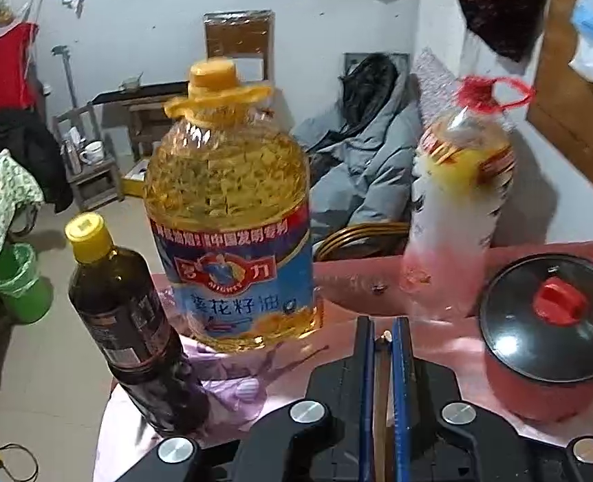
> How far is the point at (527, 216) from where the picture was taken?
Roughly 111.3 centimetres.
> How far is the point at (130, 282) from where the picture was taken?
Roughly 32.1 centimetres.
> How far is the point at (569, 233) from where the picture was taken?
Roughly 89.7 centimetres.
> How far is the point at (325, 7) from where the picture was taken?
Roughly 204.1 centimetres.
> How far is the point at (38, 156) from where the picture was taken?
Roughly 189.9 centimetres.
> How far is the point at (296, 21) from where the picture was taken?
Roughly 209.8 centimetres.
